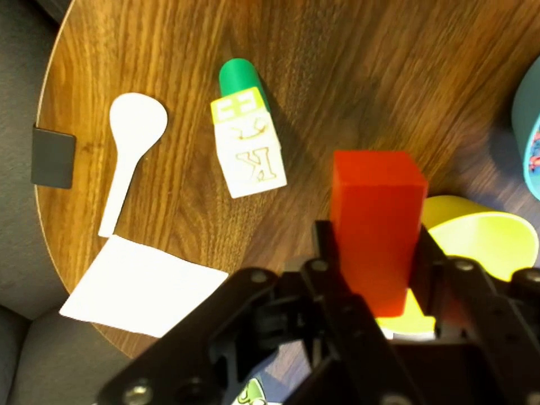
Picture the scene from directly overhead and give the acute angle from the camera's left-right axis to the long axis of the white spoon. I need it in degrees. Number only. 72
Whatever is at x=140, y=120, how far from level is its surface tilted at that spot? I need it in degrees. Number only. 1
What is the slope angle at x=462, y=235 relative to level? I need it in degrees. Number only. 20
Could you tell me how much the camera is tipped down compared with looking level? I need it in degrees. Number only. 50
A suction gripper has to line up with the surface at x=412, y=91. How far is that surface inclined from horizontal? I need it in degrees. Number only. 0
